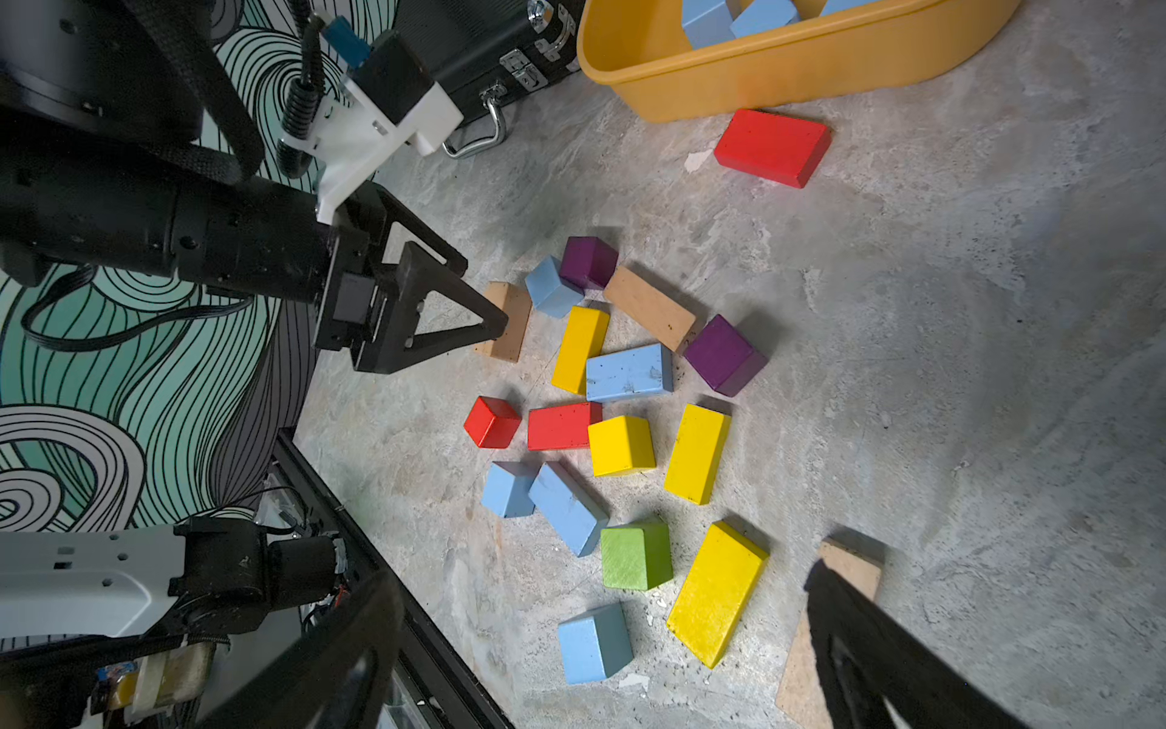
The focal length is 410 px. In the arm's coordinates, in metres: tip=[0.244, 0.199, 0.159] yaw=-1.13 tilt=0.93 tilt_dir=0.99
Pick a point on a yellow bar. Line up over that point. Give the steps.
Yellow bar: pixel (730, 560)
Spot straight below the gripper: (764, 537)
Error right in the image ≈ -0.015 m
Error up in the image ≈ -0.010 m
Image right, in the arm's axes = (cos(yaw), sin(yaw)) = (cos(-1.13), sin(-1.13)) = (0.427, -0.904)
Image up, in the arm's axes = (-sin(yaw), cos(yaw)) = (0.904, 0.427)
Move = error right × image right + error up × image up = -0.015 × (0.427, -0.904) + (-0.010) × (0.904, 0.427) = (-0.015, 0.009) m
New position = tip + move = (0.244, 0.199) + (-0.015, 0.009) = (0.229, 0.208) m
Distance to move = √((-0.015)² + 0.009²) = 0.017 m
Lined up already (within 0.02 m)? 0.017 < 0.02, so yes
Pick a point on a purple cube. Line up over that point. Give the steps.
Purple cube: pixel (726, 360)
Spot straight below the gripper: (764, 537)
Error right in the image ≈ -0.003 m
Error up in the image ≈ 0.085 m
Image right, in the arm's axes = (cos(yaw), sin(yaw)) = (cos(-1.13), sin(-1.13)) = (0.427, -0.904)
Image up, in the arm's axes = (-sin(yaw), cos(yaw)) = (0.904, 0.427)
Move = error right × image right + error up × image up = -0.003 × (0.427, -0.904) + 0.085 × (0.904, 0.427) = (0.076, 0.039) m
New position = tip + move = (0.244, 0.199) + (0.076, 0.039) = (0.320, 0.238) m
Distance to move = √(0.076² + 0.039²) = 0.085 m
Lined up already (within 0.02 m)? 0.085 ≥ 0.02, so no
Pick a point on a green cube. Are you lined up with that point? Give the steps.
Green cube: pixel (637, 550)
Spot straight below the gripper: (764, 537)
Error right in the image ≈ -0.061 m
Error up in the image ≈ -0.007 m
Image right, in the arm's axes = (cos(yaw), sin(yaw)) = (cos(-1.13), sin(-1.13)) = (0.427, -0.904)
Image up, in the arm's axes = (-sin(yaw), cos(yaw)) = (0.904, 0.427)
Move = error right × image right + error up × image up = -0.061 × (0.427, -0.904) + (-0.007) × (0.904, 0.427) = (-0.032, 0.052) m
New position = tip + move = (0.244, 0.199) + (-0.032, 0.052) = (0.212, 0.251) m
Distance to move = √((-0.032)² + 0.052²) = 0.061 m
Lined up (within 0.02 m)? 0.061 ≥ 0.02, so no
